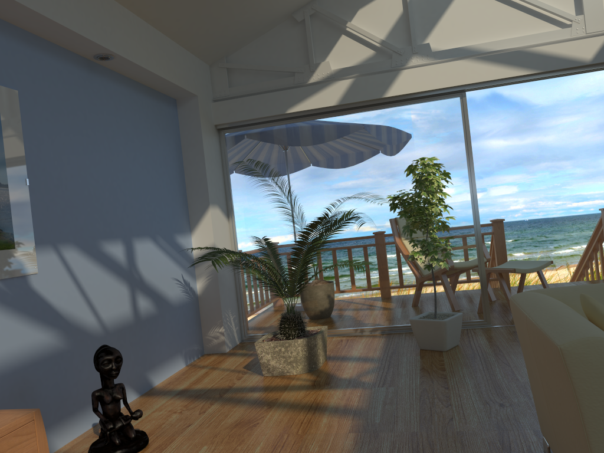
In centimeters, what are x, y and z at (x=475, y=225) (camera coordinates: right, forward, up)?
(144, 437, 1)

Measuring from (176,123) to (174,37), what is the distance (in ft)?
2.35

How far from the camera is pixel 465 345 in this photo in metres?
3.84

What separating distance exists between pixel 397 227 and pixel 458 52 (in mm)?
1533

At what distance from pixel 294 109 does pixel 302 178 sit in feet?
2.00

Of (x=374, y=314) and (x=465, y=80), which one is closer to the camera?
(x=465, y=80)

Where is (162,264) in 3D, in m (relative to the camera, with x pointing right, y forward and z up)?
(-1.05, 3.95, -0.29)

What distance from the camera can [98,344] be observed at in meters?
3.10

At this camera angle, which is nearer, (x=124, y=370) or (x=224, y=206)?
(x=124, y=370)

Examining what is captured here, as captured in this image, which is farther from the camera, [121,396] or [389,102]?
[389,102]

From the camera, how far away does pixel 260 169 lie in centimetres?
478

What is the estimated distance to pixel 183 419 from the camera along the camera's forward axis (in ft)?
9.59

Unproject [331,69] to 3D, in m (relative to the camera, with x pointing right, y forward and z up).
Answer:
(0.26, 4.54, 1.36)

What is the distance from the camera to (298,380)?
11.3 ft

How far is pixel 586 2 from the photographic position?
13.4 ft

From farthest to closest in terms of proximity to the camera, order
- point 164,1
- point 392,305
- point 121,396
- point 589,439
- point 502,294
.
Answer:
point 502,294
point 392,305
point 164,1
point 121,396
point 589,439

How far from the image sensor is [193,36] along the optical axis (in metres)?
4.17

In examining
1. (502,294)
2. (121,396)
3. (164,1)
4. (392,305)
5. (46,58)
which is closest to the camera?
(121,396)

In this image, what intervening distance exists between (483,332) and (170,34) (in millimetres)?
3372

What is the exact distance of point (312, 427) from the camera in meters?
2.60

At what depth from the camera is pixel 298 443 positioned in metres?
2.44

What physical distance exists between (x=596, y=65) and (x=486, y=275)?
1955 mm

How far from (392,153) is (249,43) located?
164 cm
